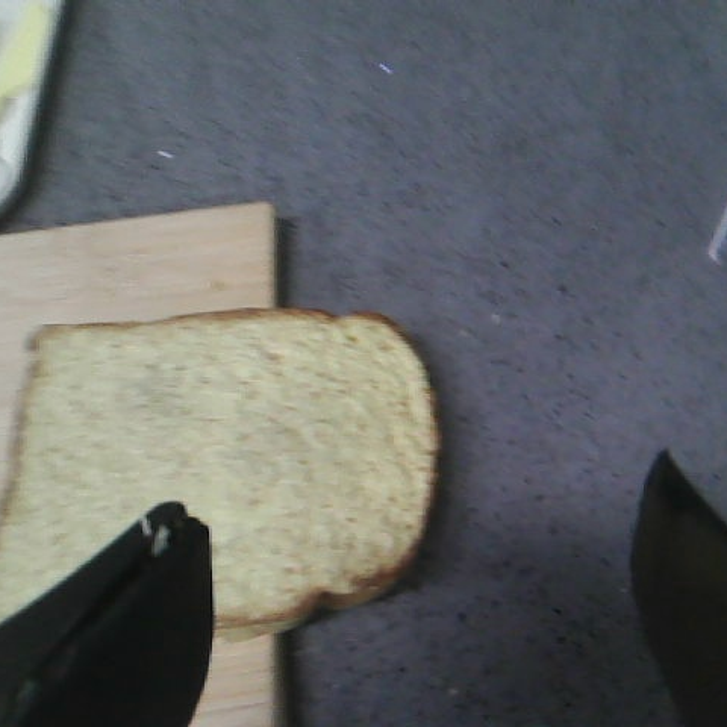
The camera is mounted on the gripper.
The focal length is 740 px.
viewer distance to the bread at column 226, row 456: 9.9 inches.
the bread at column 226, row 456 L/R: Left.
